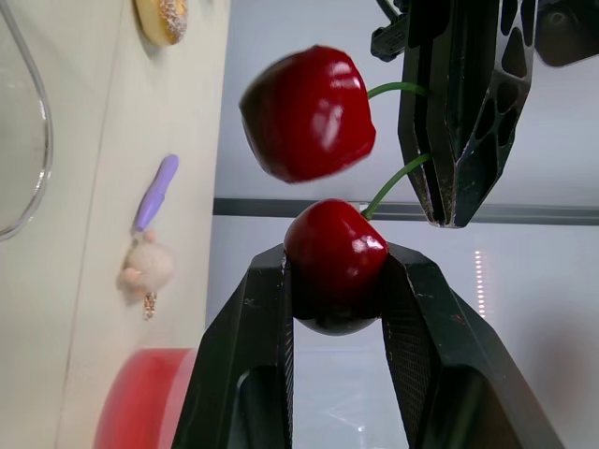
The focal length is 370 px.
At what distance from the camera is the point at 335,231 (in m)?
0.081

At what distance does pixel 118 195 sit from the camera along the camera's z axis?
33.0 centimetres

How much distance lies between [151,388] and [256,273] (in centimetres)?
30.4

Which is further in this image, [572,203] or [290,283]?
[572,203]

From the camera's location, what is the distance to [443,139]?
0.093m

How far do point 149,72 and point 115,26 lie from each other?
0.226 ft

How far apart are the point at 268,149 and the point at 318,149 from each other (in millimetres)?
11

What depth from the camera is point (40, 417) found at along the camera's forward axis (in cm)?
23.7

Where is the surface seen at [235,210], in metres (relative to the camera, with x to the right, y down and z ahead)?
(-0.140, -0.032, 0.809)

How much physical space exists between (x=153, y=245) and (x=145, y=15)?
223mm

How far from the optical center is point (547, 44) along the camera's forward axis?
15.1cm

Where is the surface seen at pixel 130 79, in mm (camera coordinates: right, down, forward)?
(-160, -139, 348)

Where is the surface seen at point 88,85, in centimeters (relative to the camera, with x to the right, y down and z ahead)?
(-16.2, -10.8, 28.2)

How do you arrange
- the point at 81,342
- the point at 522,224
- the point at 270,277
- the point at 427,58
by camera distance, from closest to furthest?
the point at 270,277
the point at 427,58
the point at 81,342
the point at 522,224

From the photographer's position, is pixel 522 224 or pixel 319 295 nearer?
pixel 319 295

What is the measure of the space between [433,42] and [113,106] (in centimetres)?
30.0

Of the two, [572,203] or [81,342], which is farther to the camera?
[572,203]

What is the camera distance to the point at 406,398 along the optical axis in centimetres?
7.1

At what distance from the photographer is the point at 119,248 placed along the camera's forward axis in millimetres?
334

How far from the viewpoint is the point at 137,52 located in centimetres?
36.0

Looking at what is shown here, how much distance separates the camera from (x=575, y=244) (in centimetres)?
82.8

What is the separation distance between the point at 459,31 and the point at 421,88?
16 mm

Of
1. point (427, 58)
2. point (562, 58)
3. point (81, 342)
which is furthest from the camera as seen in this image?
point (81, 342)
